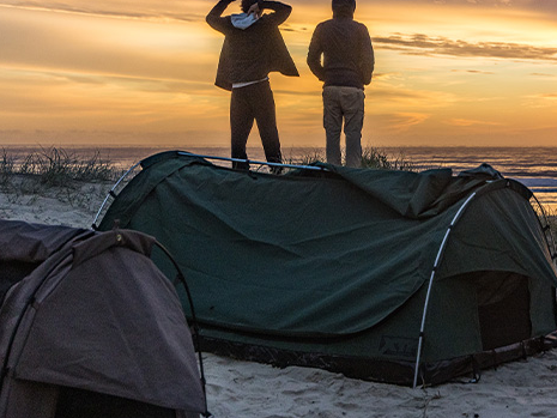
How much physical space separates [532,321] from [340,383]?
1694 mm

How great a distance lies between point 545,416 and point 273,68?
4.87 metres

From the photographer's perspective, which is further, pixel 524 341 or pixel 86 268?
pixel 524 341

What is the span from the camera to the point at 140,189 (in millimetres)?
6794

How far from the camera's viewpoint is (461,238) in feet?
16.9

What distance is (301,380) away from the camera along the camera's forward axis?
200 inches

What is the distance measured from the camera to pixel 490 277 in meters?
5.54

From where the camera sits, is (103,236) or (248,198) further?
(248,198)

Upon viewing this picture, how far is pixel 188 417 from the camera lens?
3925mm

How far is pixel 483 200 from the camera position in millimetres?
5336

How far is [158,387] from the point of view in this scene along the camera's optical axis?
336 cm

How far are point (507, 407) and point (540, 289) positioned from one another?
1.55 meters

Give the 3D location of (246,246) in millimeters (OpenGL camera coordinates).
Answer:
(-247, -286, -6070)

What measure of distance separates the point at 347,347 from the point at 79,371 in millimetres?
2289

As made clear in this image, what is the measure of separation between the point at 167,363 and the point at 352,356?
1947 millimetres

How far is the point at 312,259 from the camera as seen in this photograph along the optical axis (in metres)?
5.72

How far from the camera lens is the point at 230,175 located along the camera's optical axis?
6555mm

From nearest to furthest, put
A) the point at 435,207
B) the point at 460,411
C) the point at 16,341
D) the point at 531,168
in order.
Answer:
the point at 16,341, the point at 460,411, the point at 435,207, the point at 531,168

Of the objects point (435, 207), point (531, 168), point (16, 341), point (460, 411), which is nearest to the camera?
point (16, 341)

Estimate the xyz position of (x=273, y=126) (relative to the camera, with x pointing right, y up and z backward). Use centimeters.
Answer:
(-5, 88, -827)

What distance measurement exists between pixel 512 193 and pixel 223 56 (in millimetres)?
3691

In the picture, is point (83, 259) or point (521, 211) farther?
point (521, 211)

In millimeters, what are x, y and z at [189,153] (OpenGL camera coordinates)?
(-792, 495, -7048)
